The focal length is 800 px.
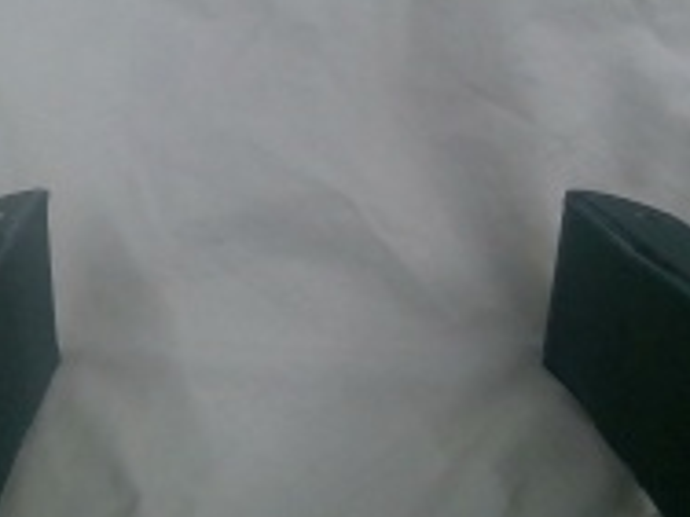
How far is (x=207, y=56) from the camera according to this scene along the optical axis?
0.395ft

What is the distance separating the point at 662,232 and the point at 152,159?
0.063 metres

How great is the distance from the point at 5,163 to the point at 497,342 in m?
0.068

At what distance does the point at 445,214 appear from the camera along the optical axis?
0.356 ft

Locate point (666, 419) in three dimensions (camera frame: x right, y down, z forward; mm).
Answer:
(29, 15, 79)

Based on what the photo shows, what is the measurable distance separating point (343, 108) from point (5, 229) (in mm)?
57

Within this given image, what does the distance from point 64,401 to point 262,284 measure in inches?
1.09

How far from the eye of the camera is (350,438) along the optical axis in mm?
95

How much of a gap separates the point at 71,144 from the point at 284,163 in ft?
0.097

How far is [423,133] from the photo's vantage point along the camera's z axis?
0.382 feet

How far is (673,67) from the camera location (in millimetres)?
121

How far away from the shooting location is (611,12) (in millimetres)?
125

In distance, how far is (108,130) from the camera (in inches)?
4.28

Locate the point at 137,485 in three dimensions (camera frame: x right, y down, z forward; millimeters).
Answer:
(-23, 25, 89)

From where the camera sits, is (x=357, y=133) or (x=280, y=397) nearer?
(x=280, y=397)

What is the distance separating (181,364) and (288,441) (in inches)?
0.60

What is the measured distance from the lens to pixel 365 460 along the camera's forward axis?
94 millimetres

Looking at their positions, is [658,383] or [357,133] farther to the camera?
[357,133]

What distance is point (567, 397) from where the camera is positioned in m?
0.099

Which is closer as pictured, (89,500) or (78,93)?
(89,500)

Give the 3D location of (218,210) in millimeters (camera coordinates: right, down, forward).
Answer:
(-17, -6, 104)
